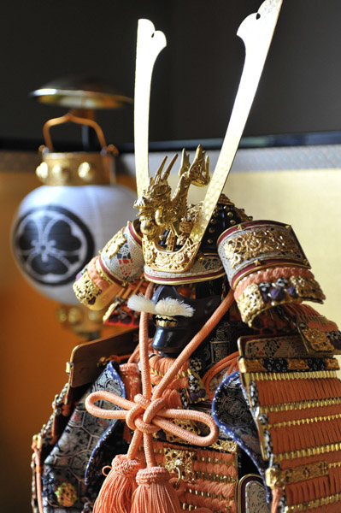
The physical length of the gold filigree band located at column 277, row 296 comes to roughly 2.8 in.
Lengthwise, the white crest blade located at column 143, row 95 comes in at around 7.0 in.
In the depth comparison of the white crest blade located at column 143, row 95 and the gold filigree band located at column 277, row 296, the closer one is the gold filigree band.
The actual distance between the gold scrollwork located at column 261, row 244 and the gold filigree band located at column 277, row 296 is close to 2.3 in.
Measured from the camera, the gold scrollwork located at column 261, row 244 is 37.7 in away.
